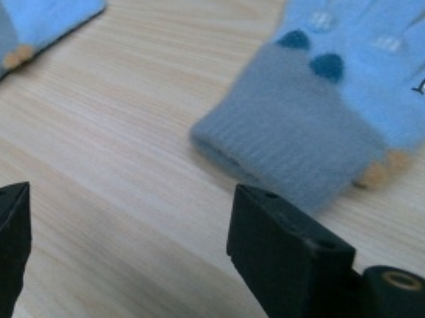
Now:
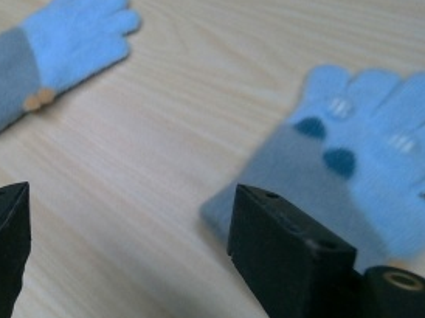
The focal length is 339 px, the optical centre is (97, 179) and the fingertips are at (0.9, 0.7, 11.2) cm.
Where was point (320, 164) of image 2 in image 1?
[307, 73]
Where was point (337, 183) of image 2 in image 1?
[326, 89]
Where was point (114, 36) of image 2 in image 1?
out of view
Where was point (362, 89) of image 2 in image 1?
[342, 3]
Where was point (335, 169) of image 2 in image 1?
[323, 77]
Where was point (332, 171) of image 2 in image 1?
[320, 79]
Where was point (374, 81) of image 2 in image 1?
out of view
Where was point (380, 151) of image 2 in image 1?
[368, 54]
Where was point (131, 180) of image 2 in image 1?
[117, 121]
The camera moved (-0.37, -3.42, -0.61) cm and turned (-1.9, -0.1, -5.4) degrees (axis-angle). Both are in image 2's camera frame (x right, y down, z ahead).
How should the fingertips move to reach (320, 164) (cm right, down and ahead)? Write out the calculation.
Same point in image 1: (307, 73)
Lens distortion: small
With the camera's turn undone = (307, 73) rotated by (1.9, 0.1, 5.4) degrees = (320, 81)
Disparity in y = 81 - 164 = -83 px
Pixels from centre = 81 - 179 = -98 px
Depth = (focal length × move down - pixels from centre × move ahead) / disparity = (339 × (-3.42) - (-98) × (-0.61)) / (-83) = (-1159.38 - 59.78) / (-83) = -1219.16 / (-83) = 14.7 cm
Right of the camera = (x - centre x) × depth / focal length = (320 - 97) × 14.7 / 339 = 9.7 cm
Down from the camera = (y - centre y) × depth / focal length = (164 - 179) × 14.7 / 339 = -0.7 cm
From the fingertips = (right, down, depth) - fingertips = (9.7, -0.7, 14.7) - (0.9, 0.7, 11.2) = (8.8, -1.4, 3.5) cm
Would closing now pinch that exact spot? no
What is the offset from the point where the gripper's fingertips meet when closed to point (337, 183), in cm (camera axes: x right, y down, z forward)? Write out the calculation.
Same point in image 1: (326, 89)
Lens distortion: small
With the camera's turn undone = (326, 89) rotated by (1.9, 0.1, 5.4) degrees = (337, 99)
Disparity in y = 99 - 183 = -84 px
Pixels from centre = 99 - 179 = -80 px
Depth = (focal length × move down - pixels from centre × move ahead) / disparity = (339 × (-3.42) - (-80) × (-0.61)) / (-84) = (-1159.38 - 48.8) / (-84) = -1208.18 / (-84) = 14.4 cm
Right of the camera = (x - centre x) × depth / focal length = (337 - 97) × 14.4 / 339 = 10.2 cm
Down from the camera = (y - centre y) × depth / focal length = (183 - 179) × 14.4 / 339 = 0.2 cm
From the fingertips = (right, down, depth) - fingertips = (10.2, 0.2, 14.4) - (0.9, 0.7, 11.2) = (9.3, -0.5, 3.2) cm
Would closing now pinch that exact spot? no
